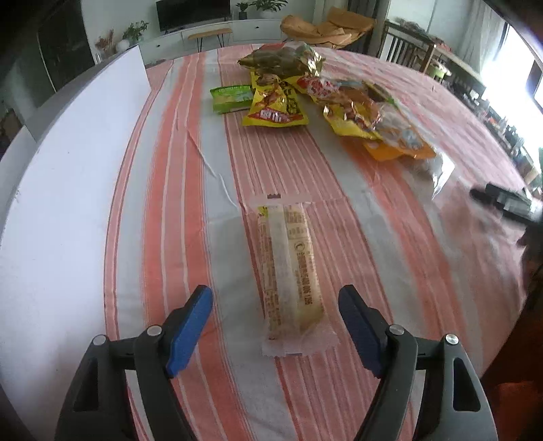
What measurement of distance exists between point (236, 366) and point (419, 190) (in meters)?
0.222

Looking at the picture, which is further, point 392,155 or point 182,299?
point 392,155

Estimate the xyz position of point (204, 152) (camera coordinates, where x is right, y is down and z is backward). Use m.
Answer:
(-0.066, -0.076, -0.180)

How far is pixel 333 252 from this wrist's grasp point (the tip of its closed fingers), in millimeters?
48

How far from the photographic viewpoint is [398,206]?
0.534ft

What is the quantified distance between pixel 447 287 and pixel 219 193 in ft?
0.687

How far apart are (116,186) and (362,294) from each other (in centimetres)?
23.7

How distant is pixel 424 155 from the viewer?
6.66 inches

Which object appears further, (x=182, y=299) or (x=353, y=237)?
(x=353, y=237)

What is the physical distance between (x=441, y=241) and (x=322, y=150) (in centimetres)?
14.5

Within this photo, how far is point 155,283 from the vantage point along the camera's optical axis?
126 millimetres

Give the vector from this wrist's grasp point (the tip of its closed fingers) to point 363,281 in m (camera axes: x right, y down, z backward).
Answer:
(0.061, -0.001, -0.002)

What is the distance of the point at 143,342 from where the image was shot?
60 mm

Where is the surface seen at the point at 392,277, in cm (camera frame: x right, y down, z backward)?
(8.6, 3.3, -13.4)

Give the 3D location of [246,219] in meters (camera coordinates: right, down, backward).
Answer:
(-0.020, -0.010, -0.151)

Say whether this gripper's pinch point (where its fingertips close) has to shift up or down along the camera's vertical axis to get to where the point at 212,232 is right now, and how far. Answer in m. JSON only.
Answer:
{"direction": "up", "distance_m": 0.035}

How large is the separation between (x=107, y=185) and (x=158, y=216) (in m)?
0.071

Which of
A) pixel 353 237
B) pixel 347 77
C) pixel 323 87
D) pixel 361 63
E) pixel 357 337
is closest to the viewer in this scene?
pixel 357 337

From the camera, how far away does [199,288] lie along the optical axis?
4.14 inches

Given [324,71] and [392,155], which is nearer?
[392,155]

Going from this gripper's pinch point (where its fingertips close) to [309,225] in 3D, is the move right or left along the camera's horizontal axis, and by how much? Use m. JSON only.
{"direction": "right", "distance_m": 0.025}

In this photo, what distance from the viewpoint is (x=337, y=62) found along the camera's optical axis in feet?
1.098

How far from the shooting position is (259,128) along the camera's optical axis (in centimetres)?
19.9

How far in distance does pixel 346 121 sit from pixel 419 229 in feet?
0.390

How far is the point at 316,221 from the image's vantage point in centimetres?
15.2

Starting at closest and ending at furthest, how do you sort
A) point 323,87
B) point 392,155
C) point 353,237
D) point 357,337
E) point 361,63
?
point 357,337, point 353,237, point 392,155, point 323,87, point 361,63

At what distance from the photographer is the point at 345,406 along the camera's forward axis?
9.4cm
